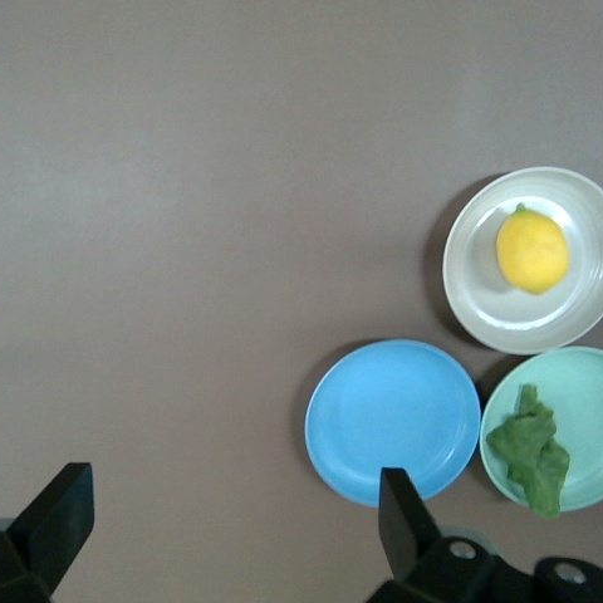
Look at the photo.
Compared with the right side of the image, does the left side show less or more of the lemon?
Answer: less
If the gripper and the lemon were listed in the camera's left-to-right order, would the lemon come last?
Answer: yes
